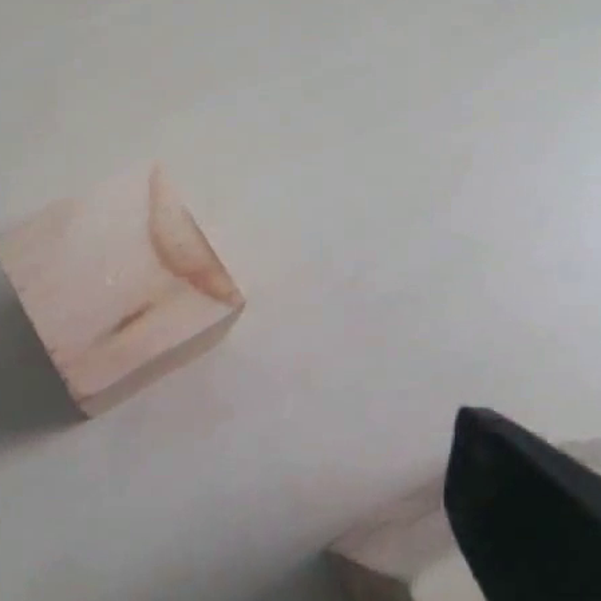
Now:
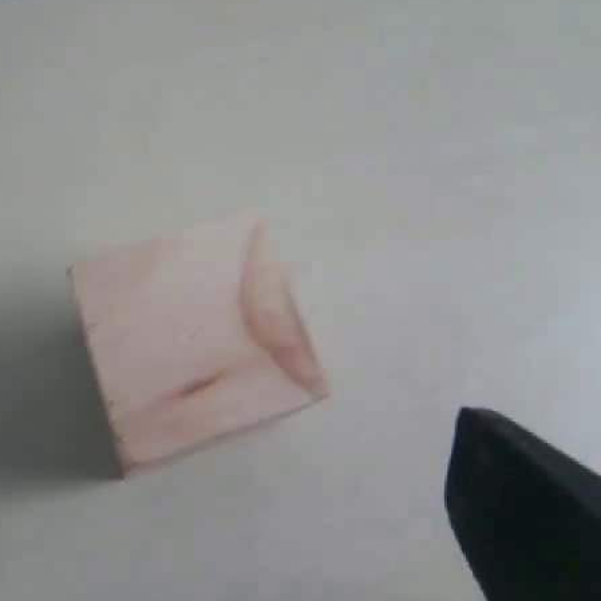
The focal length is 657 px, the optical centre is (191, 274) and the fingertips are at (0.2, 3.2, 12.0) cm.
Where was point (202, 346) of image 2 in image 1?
[125, 285]
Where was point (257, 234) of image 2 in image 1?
[156, 177]
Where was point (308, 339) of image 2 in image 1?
[218, 259]
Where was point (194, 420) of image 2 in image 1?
[132, 349]
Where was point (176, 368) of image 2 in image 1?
[105, 309]
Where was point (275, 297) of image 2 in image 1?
[180, 230]
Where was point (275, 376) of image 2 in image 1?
[195, 298]
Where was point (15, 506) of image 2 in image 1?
out of view
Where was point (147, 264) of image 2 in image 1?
[61, 224]
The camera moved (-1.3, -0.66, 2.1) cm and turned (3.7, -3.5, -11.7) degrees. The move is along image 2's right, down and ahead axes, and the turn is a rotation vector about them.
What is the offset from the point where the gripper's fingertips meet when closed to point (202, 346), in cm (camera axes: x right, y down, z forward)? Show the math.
Same point in image 1: (125, 285)
Lens distortion: small
Without the rotation = (125, 285) rotated by (-3.7, 3.5, 11.7) degrees = (160, 318)
Shift in x = 160 − 202 = -42 px
Pixels from centre = 160 − 191 = -31 px
Depth = (focal length × move right − pixels from centre × move ahead) / shift = (657 × (-1.3) − (-31) × 2.1) / (-42) = (-854.1 − (-65.1)) / (-42) = -789 / (-42) = 18.8 cm
Right of the camera = (x − centre x) × depth / focal length = (202 − 191) × 18.8 / 657 = 0.3 cm
Down from the camera = (y − centre y) × depth / focal length = (346 − 274) × 18.8 / 657 = 2.1 cm
Offset = (right, down, depth) − fingertips = (0.3, 2.1, 18.8) − (0.2, 3.2, 12.0) = (0.1, -1.1, 6.8) cm
Is that point where the fingertips would close? no
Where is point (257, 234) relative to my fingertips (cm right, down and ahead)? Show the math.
Same point in image 1: (156, 177)
Lens distortion: small
Without the rotation = (156, 177) rotated by (-3.7, 3.5, 11.7) degrees = (212, 219)
Shift in x = 212 − 257 = -45 px
Pixels from centre = 212 − 191 = 21 px
Depth = (focal length × move right − pixels from centre × move ahead) / shift = (657 × (-1.3) − 21 × 2.1) / (-45) = (-854.1 − 44.1) / (-45) = -898.2 / (-45) = 20.0 cm
Right of the camera = (x − centre x) × depth / focal length = (257 − 191) × 20.0 / 657 = 2.0 cm
Down from the camera = (y − centre y) × depth / focal length = (234 − 274) × 20.0 / 657 = -1.2 cm
Offset = (right, down, depth) − fingertips = (2.0, -1.2, 20.0) − (0.2, 3.2, 12.0) = (1.8, -4.4, 8.0) cm
Is that point where the fingertips would close? no
